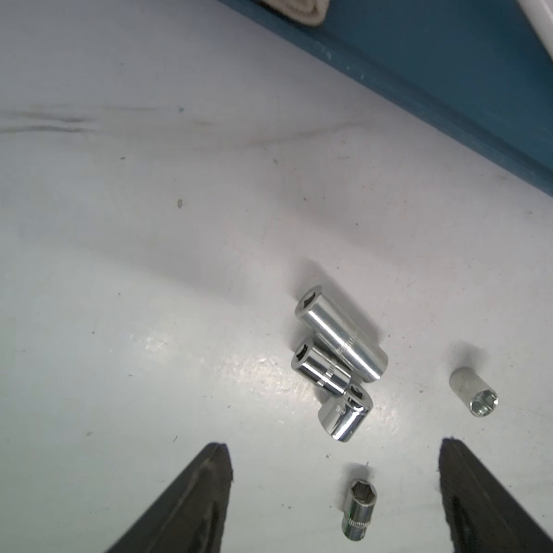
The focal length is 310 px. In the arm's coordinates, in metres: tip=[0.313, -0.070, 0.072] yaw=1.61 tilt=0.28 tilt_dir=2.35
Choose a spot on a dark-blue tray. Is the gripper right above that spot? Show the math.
Dark-blue tray: pixel (491, 120)
Spot straight below the gripper: (300, 367)
Gap right in the image: about 0.085 m
Gap up in the image: about 0.098 m
Image right, in the arm's axes = (cos(yaw), sin(yaw)) = (cos(1.61), sin(1.61)) = (-0.039, 0.999)
Image up, in the arm's axes = (-sin(yaw), cos(yaw)) = (-0.999, -0.039)
Move = gap right * image right + gap up * image up = 0.085 * (-0.039, 0.999) + 0.098 * (-0.999, -0.039) = (-0.101, 0.081) m
Target = tip + move = (0.313, -0.070) + (-0.101, 0.081) = (0.212, 0.011) m
Distance to move = sqrt((-0.101)^2 + 0.081^2) = 0.129 m
Lined up (within 0.02 m)? 0.129 >= 0.02, so no
